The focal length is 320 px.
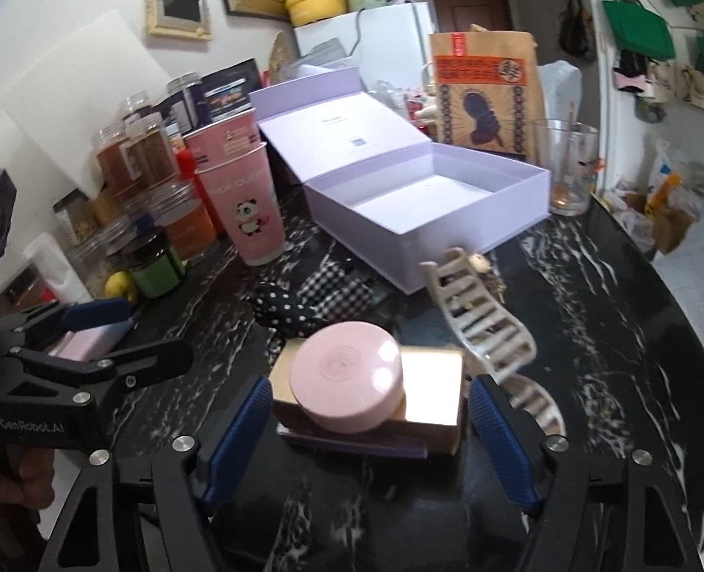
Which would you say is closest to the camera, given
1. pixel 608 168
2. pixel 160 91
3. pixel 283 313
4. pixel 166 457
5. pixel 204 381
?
pixel 166 457

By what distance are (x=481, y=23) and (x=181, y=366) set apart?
4244mm

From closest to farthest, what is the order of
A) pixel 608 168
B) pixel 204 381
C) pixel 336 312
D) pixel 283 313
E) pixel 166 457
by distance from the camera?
1. pixel 166 457
2. pixel 283 313
3. pixel 336 312
4. pixel 204 381
5. pixel 608 168

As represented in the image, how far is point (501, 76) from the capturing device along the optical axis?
12.96 inches

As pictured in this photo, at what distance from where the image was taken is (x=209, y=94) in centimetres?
46.7

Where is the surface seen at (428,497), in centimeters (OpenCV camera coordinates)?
(3.9, 11.1, 14.0)

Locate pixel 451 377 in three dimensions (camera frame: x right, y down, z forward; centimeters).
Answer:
(4.5, 4.2, 13.9)

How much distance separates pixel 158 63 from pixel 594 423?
89.6 cm

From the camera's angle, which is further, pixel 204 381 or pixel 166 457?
pixel 204 381

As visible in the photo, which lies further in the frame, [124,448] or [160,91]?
[160,91]

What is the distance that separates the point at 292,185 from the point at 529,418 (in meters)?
0.61

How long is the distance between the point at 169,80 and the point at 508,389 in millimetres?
742

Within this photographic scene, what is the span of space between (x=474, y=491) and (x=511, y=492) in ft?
0.30

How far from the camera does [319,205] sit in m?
0.39

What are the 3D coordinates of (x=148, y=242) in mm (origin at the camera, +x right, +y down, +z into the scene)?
(-255, -54, 343)

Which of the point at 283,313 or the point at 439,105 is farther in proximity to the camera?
the point at 439,105

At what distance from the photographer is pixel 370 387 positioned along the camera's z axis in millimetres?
121

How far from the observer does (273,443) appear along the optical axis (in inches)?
7.37

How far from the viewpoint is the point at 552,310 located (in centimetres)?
21.8

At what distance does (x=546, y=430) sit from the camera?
0.429ft

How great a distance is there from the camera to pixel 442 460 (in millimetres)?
155

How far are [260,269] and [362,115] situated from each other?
33.0 cm

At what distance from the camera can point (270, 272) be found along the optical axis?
36.0cm
